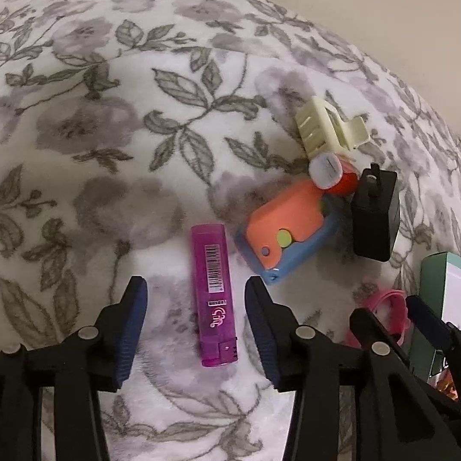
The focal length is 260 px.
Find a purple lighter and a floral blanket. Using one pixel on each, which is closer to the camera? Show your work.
Purple lighter: at (217, 349), depth ≈ 12.9 cm
Floral blanket: at (43, 146), depth ≈ 15.6 cm
Depths: 12.9 < 15.6
Answer: purple lighter
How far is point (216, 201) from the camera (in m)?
0.162
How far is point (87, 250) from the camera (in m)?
0.142
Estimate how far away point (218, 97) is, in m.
0.186
